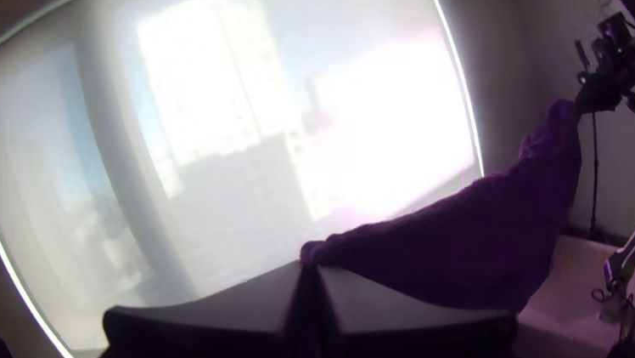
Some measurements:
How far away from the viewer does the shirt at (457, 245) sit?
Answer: Looks like 14.0 cm.
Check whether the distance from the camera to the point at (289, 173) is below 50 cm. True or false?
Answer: false
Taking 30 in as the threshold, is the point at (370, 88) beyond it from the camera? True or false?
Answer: true
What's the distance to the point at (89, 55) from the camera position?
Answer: Roughly 58.3 cm.
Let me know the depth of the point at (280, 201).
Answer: It's roughly 85.0 cm from the lens.
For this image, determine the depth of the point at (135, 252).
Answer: The point at (135, 252) sits about 67.2 cm away.
